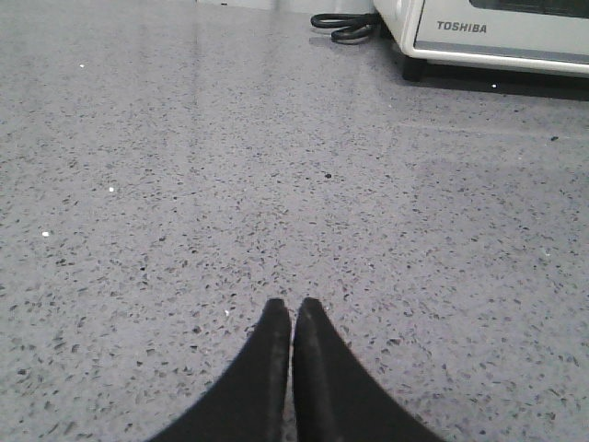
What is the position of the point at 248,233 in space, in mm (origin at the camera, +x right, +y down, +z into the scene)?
(-22, 14, 214)

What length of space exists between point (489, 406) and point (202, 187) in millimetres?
164

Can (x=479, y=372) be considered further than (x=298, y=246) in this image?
No

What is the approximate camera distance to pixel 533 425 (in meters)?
0.147

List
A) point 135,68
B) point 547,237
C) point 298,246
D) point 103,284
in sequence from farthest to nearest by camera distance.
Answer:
point 135,68
point 547,237
point 298,246
point 103,284

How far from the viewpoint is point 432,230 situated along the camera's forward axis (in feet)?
0.749

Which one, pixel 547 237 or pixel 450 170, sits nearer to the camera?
pixel 547 237

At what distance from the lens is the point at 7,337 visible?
6.17 inches

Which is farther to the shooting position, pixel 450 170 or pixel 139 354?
pixel 450 170

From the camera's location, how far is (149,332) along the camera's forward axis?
163 millimetres

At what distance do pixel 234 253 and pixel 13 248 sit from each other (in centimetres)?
9.2

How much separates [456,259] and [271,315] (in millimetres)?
137

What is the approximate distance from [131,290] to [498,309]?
0.487 ft

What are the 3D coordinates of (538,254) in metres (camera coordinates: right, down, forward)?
(0.117, 0.025, 0.219)

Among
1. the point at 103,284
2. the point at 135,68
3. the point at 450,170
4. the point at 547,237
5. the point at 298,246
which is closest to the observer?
the point at 103,284

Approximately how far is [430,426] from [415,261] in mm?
79

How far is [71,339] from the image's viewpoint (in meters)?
0.159

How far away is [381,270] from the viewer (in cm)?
20.1

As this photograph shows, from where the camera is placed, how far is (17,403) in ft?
0.453

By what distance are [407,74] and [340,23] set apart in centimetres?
16.6

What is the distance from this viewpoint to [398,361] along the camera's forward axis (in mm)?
163

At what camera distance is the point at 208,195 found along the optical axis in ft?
0.776

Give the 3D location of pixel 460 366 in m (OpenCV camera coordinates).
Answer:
(0.059, 0.058, 0.163)
